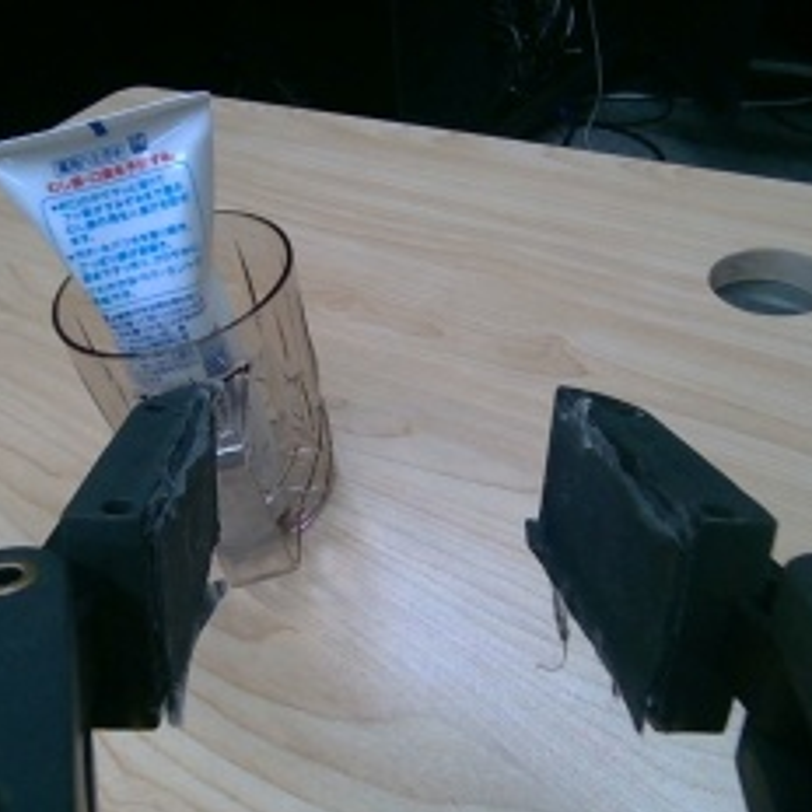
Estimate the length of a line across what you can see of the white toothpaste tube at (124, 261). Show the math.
Actual size ≈ 6.1 cm
Edge pixels: (89, 121), (146, 349)
Size in pixels = √((146 − 89)² + (349 − 121)²) = 235 px
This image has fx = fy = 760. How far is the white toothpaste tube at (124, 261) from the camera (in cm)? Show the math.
Distance = focal length × actual size ÷ size in pixels = 760 × 6.1 ÷ 235 = 19.7 cm
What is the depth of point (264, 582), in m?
0.271
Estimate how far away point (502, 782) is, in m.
0.209
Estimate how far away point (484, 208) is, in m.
0.418
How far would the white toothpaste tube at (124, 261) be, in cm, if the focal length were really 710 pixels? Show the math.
Distance = focal length × actual size ÷ size in pixels = 710 × 6.1 ÷ 235 = 18.4 cm
